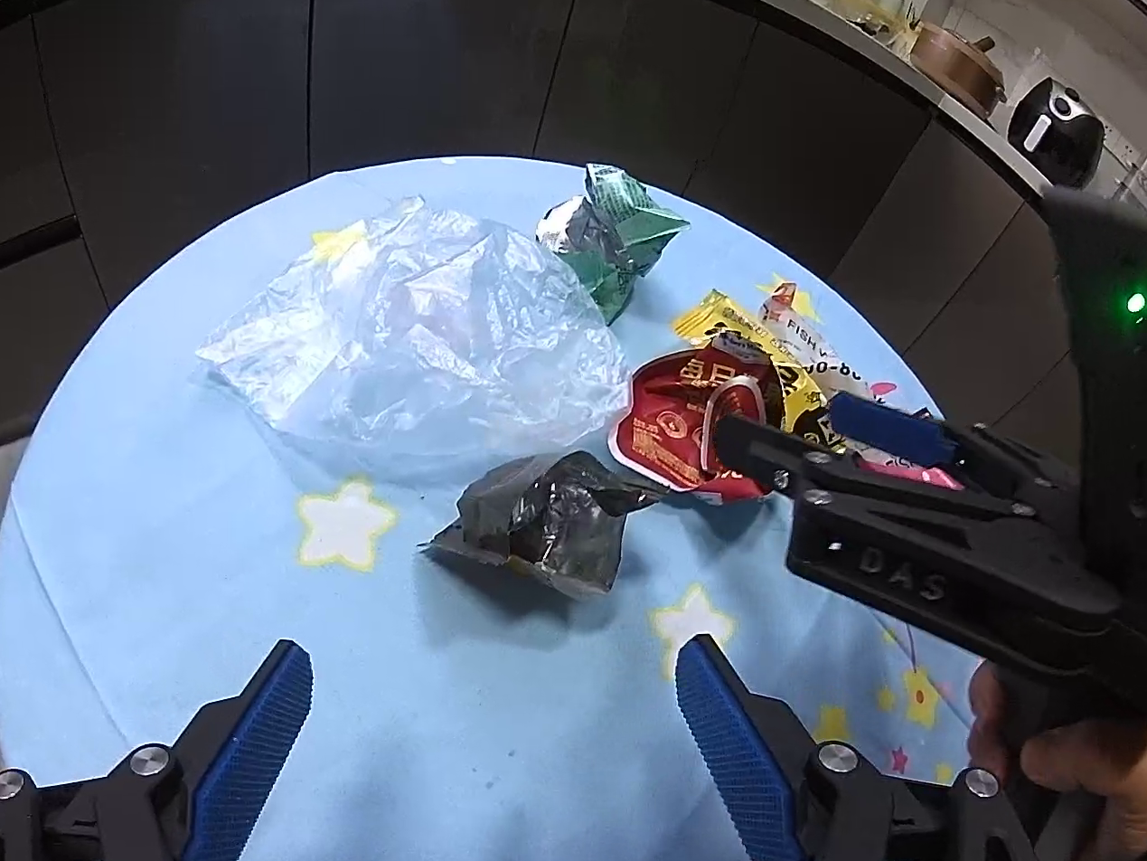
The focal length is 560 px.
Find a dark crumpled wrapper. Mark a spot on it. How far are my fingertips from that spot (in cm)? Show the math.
Where the fingertips would meet: at (498, 651), depth ≈ 13.1 cm
Dark crumpled wrapper: at (545, 522), depth ≈ 16.2 cm
Ahead = object depth - fingertip depth = 16.2 - 13.1 = 3.1 cm
Right of the fingertips ≈ 1.4 cm
Down from the fingertips ≈ -3.0 cm
Straight-line distance = √(ahead² + right² + down²) = √(3.1² + 1.4² + (-3.0)²) = 4.5 cm
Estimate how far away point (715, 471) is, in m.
0.226
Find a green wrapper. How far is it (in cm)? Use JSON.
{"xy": [618, 238], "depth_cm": 25.4}
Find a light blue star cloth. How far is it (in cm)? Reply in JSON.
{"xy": [476, 803], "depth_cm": 15.7}
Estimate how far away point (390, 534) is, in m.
0.198
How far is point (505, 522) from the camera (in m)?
0.159
